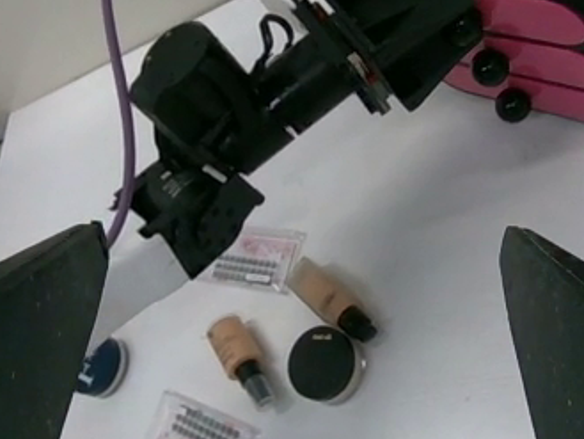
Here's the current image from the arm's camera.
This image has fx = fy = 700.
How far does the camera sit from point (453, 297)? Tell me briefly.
Roughly 580 millimeters from the viewpoint.

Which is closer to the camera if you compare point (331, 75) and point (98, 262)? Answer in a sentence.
It's point (98, 262).

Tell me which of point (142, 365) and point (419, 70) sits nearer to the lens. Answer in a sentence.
The closer one is point (419, 70).

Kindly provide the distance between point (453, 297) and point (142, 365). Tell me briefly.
Around 348 millimeters.

